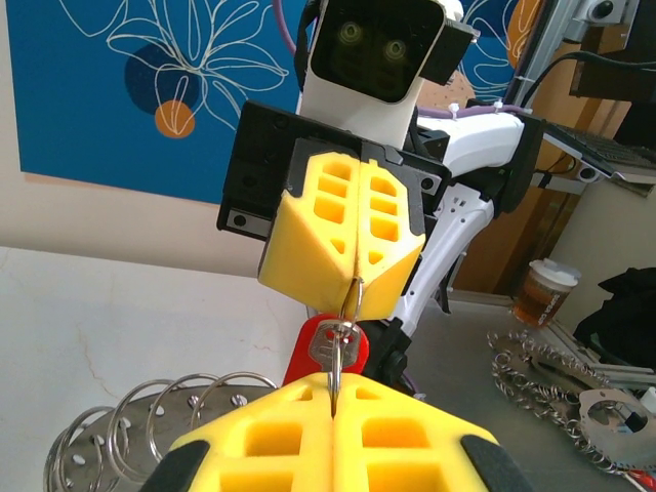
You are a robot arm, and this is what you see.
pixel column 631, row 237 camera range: 2.167 m.
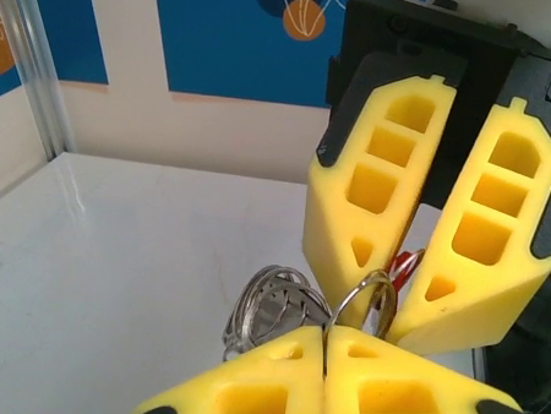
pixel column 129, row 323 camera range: 0.571 m.
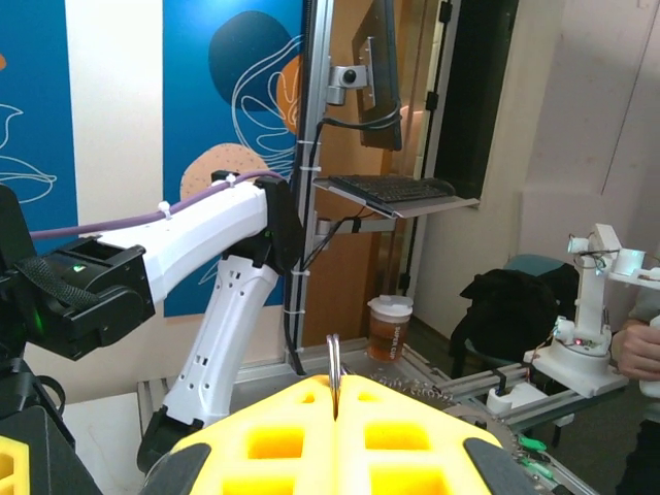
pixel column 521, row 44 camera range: 2.156 m.
